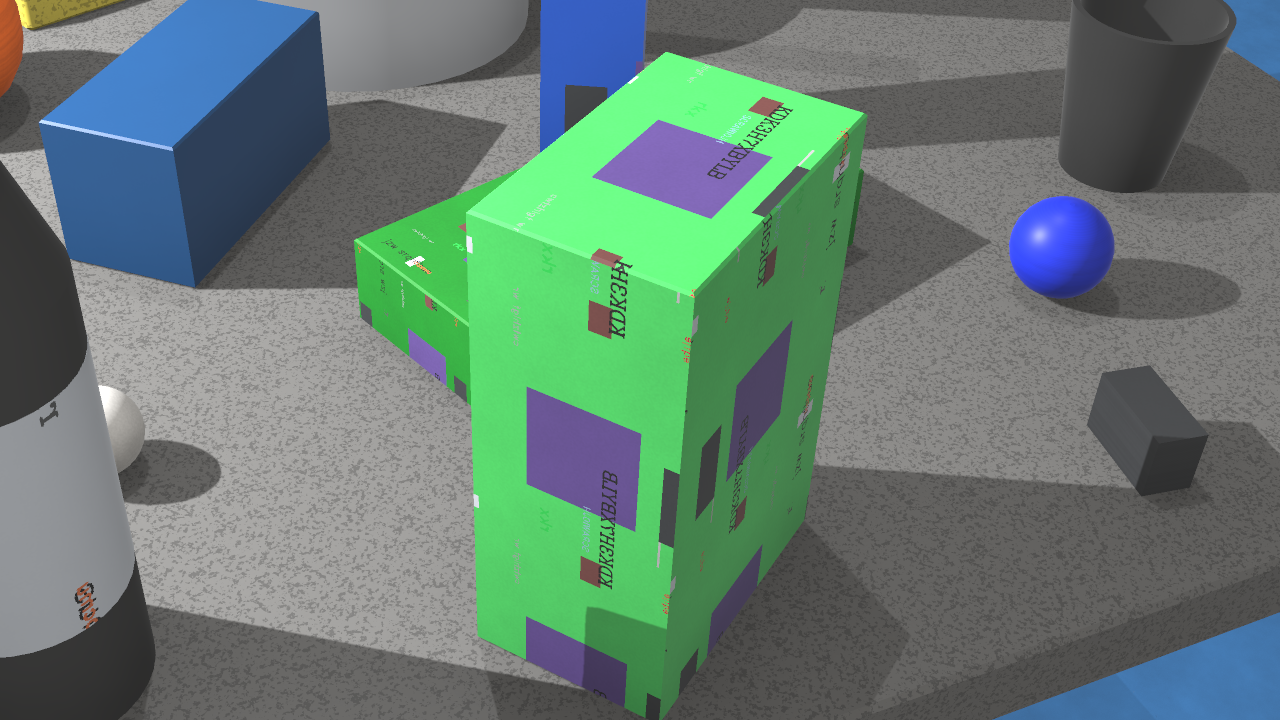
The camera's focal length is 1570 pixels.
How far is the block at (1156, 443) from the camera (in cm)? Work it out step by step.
Real size ≈ 4.6 cm
Endpoints: (1101, 378), (1190, 483)
Apparent size = √((1190 − 1101)² + (483 − 378)²) = 138 px
Depth = focal length × real size / apparent size = 1570 × 4.6 / 138 = 52.3 cm
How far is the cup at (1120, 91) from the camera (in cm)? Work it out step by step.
Real size ≈ 5.5 cm
Endpoints: (1064, 86), (1200, 99)
Apparent size = √((1200 − 1064)² + (99 − 86)²) = 137 px
Depth = focal length × real size / apparent size = 1570 × 5.5 / 137 = 63.0 cm
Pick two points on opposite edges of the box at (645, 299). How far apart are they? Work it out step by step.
Real size ≈ 18.2 cm
Endpoints: (585, 688), (683, 57)
Apparent size = √((683 − 585)² + (688 − 57)²) = 639 px
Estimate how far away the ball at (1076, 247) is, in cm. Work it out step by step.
Real size ≈ 3.9 cm
Endpoints: (1009, 247), (1114, 247)
Apparent size = 1114 − 1009 = 105 px
Depth = focal length × real size / apparent size = 1570 × 3.9 / 105 = 58.3 cm
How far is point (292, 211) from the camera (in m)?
0.644
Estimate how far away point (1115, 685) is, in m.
1.379
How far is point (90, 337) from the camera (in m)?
0.574
